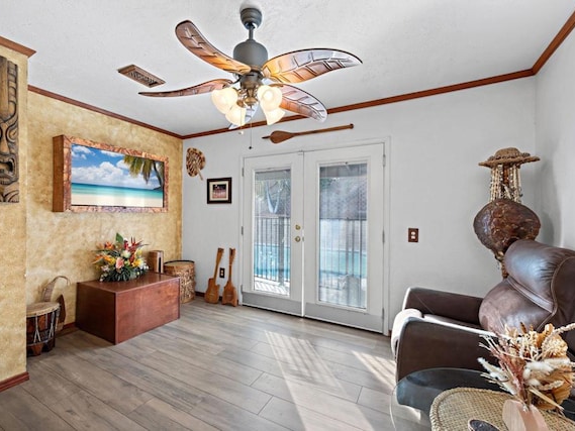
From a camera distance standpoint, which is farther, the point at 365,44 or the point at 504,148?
the point at 504,148

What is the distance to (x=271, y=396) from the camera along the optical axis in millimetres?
1945

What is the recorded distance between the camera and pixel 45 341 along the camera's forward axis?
2.35 m

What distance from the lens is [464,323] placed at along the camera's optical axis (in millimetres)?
2197

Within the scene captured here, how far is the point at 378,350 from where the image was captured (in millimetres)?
2641

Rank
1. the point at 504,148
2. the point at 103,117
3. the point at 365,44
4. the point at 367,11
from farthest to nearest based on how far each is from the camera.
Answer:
1. the point at 103,117
2. the point at 504,148
3. the point at 365,44
4. the point at 367,11

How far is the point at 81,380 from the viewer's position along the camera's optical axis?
2030 millimetres

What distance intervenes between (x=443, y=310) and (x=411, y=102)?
77.2 inches

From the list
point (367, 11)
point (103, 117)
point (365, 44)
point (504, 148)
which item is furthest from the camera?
point (103, 117)

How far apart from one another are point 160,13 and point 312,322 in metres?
3.13

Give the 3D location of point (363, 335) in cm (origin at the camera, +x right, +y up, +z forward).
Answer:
(78, -124, 296)

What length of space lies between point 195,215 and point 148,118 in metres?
1.46

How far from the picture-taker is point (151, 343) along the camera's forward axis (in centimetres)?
263

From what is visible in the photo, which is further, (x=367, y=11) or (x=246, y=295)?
(x=246, y=295)

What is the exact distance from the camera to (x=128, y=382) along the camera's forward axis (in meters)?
2.03

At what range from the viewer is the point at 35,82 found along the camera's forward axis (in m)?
2.45

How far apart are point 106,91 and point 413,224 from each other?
3286 millimetres

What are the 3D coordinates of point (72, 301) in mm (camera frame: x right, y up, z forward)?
(-2307, -919, 2908)

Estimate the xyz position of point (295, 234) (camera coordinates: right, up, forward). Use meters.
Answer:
(0.09, -0.23, 3.43)

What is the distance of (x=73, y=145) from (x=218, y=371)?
2.62 m

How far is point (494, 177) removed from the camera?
2.30 m

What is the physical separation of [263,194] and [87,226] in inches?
81.2

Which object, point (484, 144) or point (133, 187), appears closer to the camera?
point (484, 144)
